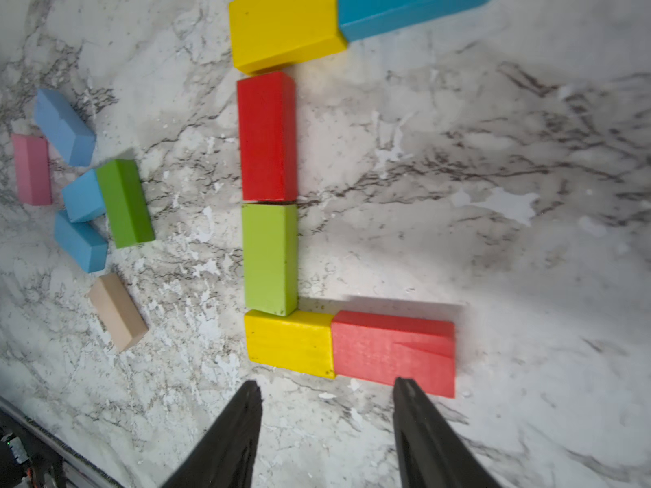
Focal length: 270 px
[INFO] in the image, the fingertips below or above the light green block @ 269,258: below
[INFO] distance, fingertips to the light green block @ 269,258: 8.0 centimetres
